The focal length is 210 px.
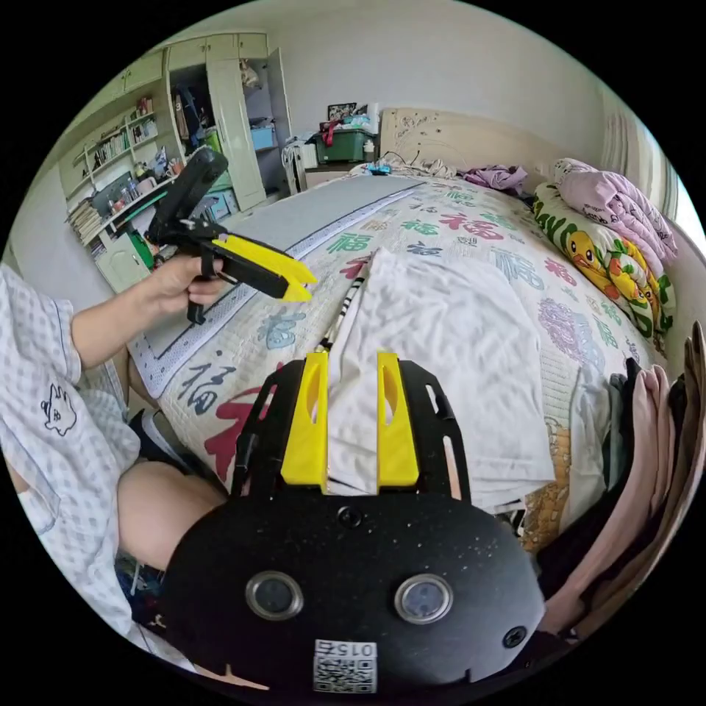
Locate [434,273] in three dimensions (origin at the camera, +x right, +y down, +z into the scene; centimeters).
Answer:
(20.8, -20.7, 46.6)

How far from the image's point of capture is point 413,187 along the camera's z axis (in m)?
1.092

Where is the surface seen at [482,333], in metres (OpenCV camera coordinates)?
(0.251, -0.044, 0.348)

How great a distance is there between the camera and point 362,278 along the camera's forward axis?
45.6 cm

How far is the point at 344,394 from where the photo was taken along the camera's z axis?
0.913 ft

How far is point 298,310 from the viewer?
1.355 feet

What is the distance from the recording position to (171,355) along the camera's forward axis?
370 millimetres

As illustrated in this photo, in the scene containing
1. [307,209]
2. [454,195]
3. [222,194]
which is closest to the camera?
[307,209]

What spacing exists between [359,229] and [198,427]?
0.725 meters

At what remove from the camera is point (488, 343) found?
0.329m

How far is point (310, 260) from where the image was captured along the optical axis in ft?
1.749

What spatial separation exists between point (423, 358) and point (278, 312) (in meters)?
0.307

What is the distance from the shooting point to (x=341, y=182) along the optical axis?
1207mm

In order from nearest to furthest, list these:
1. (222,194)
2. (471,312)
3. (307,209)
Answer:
(471,312)
(307,209)
(222,194)

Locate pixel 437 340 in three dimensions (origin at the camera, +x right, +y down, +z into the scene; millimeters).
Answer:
(155, -30, 350)

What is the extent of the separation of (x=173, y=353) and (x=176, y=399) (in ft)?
0.385

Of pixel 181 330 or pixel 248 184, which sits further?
pixel 248 184

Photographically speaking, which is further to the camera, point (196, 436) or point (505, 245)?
point (505, 245)

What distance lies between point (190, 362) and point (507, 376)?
0.614m

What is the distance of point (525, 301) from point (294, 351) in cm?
55.7

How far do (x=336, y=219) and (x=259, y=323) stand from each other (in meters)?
0.552

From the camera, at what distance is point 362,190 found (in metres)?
0.997

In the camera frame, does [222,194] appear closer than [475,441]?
No
